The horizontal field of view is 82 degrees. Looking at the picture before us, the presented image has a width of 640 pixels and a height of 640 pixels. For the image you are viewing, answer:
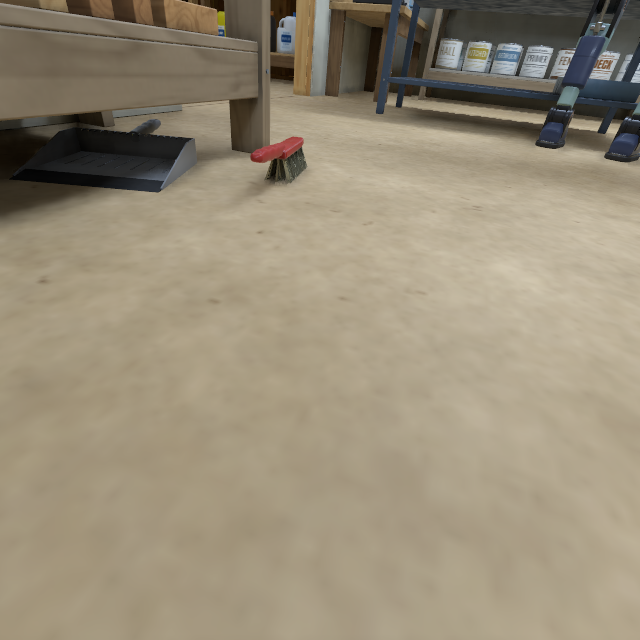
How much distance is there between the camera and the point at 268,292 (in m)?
0.379

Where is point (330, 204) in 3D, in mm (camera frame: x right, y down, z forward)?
(18, -198, 628)

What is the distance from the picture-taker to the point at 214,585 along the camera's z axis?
0.168 meters

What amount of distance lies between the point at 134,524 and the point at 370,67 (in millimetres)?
3896

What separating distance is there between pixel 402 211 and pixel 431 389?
0.425 metres

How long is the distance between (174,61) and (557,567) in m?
0.746

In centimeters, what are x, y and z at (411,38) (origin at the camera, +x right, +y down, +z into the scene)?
(51.7, -159.0, 206.6)

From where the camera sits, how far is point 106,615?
0.512 feet

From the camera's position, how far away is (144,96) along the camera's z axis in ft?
1.776

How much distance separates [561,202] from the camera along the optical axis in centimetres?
76.2

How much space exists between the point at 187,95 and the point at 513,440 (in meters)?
0.691

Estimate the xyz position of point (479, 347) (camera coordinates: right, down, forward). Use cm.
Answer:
(14.5, 2.5, 33.2)

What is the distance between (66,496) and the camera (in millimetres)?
195

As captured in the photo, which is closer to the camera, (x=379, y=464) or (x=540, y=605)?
(x=540, y=605)

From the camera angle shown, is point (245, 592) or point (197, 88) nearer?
point (245, 592)

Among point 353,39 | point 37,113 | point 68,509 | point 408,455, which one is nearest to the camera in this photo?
point 68,509

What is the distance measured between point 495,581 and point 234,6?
986 mm

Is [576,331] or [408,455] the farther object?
[576,331]

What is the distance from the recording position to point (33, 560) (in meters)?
0.170

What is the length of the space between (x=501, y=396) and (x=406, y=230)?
0.336 meters

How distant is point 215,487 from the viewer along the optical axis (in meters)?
0.206

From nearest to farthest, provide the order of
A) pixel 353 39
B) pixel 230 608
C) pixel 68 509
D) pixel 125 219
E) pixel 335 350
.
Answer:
1. pixel 230 608
2. pixel 68 509
3. pixel 335 350
4. pixel 125 219
5. pixel 353 39

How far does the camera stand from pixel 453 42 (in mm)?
2752
